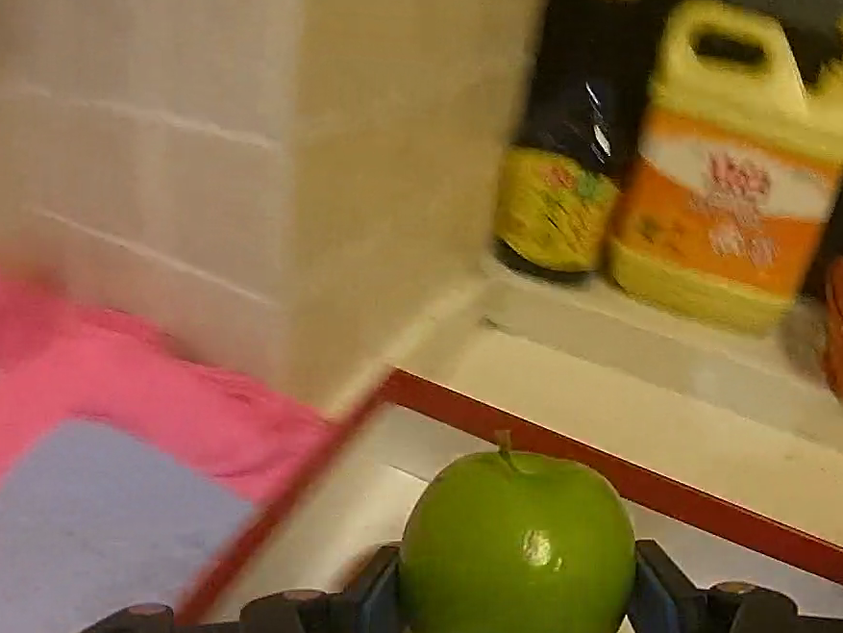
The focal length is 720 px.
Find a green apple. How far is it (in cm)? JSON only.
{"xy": [514, 545], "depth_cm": 12.0}
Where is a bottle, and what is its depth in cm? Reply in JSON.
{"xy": [573, 146], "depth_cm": 48.1}
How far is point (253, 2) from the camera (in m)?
0.234
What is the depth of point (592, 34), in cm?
44.9
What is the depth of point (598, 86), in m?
0.467
